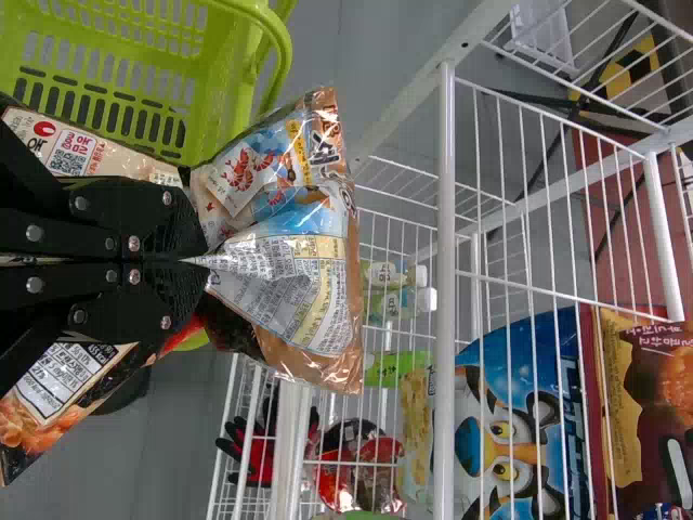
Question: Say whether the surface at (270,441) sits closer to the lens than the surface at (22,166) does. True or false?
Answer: False.

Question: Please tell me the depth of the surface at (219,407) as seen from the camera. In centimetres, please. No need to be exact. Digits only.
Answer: 105

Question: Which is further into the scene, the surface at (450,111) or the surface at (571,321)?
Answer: surface at (571,321)

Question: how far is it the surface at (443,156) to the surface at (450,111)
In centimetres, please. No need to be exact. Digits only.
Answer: 4

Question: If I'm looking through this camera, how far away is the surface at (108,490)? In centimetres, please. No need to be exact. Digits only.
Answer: 92

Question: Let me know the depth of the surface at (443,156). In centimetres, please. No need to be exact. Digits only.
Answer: 32

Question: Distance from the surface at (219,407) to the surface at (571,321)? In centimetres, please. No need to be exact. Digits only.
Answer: 90

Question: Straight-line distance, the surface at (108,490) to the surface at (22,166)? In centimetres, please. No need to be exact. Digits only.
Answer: 108

